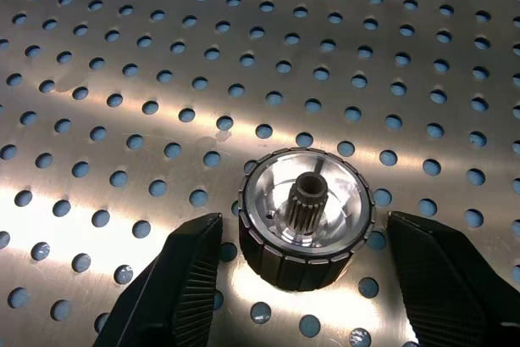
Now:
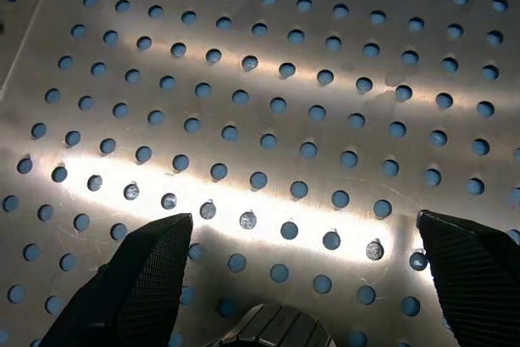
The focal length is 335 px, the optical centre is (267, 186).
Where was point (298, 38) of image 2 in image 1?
[117, 102]
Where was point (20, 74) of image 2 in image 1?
out of view
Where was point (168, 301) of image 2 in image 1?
on the gripper
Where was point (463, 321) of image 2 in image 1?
on the gripper
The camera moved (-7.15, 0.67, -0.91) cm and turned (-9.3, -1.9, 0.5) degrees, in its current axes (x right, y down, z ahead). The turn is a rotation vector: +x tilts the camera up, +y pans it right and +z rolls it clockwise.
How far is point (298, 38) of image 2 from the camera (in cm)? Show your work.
Match in image 1: (117, 102)
Lens distortion: small
Corrected for the turn = (117, 102) rotated by (9.3, 1.9, -0.5) degrees = (121, 44)
Disparity in x = 121 − 298 = -177 px
Pixels from centre = 121 − 267 = -146 px
Depth = (focal length × move right − pixels from centre × move ahead) / disparity = (335 × (-7.15) − (-146) × (-0.91)) / (-177) = (-2395.25 − 132.86) / (-177) = -2528.11 / (-177) = 14.3 cm
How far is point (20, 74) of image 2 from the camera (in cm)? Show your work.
Match in image 1: out of view, so can't triangulate
Depth ≈ 14.2 cm
